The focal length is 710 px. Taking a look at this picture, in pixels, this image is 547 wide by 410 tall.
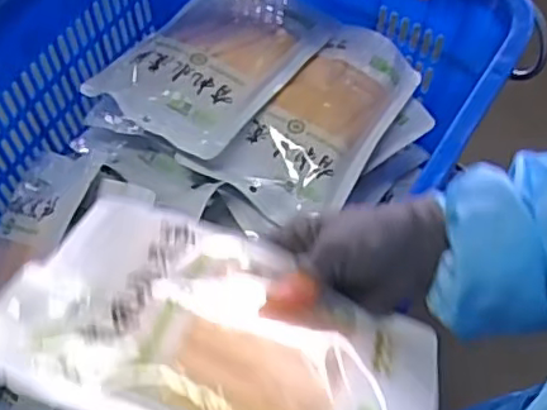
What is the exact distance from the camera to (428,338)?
459mm

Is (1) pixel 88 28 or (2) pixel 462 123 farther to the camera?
(1) pixel 88 28

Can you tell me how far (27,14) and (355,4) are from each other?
0.34 metres

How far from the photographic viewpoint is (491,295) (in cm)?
40.9

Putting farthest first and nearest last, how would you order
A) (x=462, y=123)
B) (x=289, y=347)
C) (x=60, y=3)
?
(x=60, y=3)
(x=462, y=123)
(x=289, y=347)

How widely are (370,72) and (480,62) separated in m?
0.11

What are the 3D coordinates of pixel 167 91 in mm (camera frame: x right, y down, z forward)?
(-104, -110, 708)

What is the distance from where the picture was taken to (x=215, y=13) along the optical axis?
793mm

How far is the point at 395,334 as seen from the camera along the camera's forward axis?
44.8cm

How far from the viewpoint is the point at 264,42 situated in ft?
2.52

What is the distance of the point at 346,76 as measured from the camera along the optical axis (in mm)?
759

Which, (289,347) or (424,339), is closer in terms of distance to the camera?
(289,347)

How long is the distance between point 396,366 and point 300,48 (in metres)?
0.45

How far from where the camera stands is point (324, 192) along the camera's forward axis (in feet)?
2.25

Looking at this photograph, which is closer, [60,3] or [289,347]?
[289,347]

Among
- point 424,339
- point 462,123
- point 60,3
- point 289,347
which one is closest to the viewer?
point 289,347

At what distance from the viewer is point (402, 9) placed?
74.8 centimetres

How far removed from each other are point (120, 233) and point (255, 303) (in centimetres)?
10.3

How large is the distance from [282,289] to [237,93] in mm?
331

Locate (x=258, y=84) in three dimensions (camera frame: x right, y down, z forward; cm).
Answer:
(-1.4, -12.1, 72.6)

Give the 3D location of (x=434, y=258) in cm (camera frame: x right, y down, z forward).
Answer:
(10.0, 3.4, 43.6)

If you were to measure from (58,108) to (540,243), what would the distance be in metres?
0.56

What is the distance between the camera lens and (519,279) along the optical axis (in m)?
0.41
